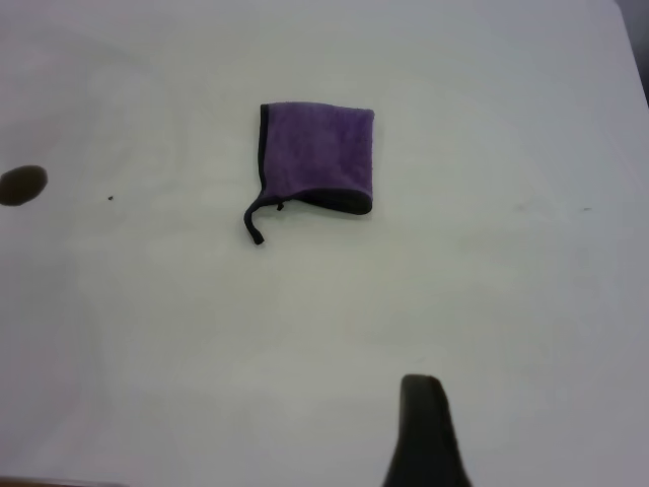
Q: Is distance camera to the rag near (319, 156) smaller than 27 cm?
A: No
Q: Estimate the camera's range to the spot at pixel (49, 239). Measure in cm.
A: 54.3
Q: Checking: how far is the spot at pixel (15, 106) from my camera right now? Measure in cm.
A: 61.9
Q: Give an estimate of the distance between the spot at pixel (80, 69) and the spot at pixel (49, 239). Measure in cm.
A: 20.6
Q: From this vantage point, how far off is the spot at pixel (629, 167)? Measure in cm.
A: 59.2
